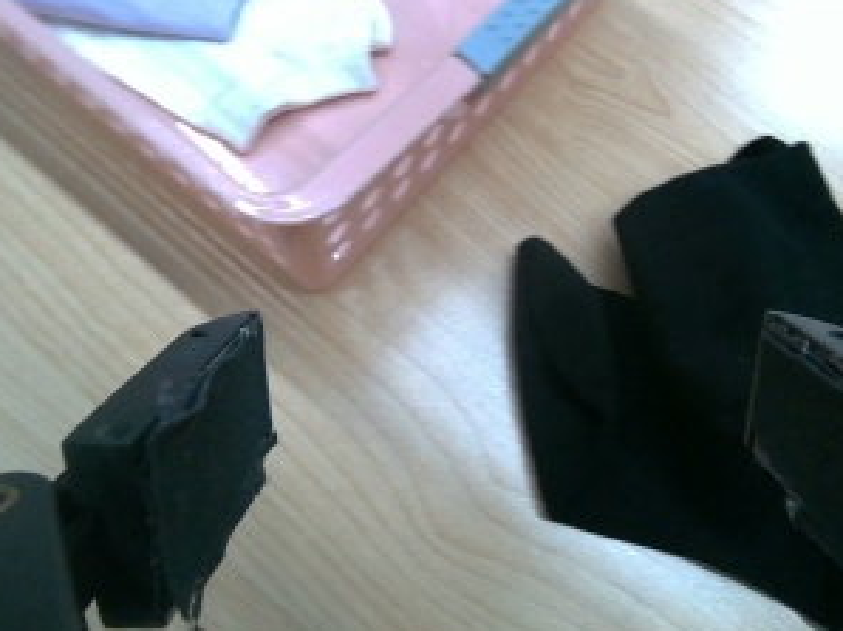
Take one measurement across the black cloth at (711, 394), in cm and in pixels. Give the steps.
Physical size ≈ 14.2 cm
Opposite edges: (697, 562), (732, 162)
Size in pixels = √((732 - 697)² + (562 - 162)²) = 402 px
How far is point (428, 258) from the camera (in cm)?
22.7
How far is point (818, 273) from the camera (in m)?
0.209
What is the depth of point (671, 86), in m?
0.258
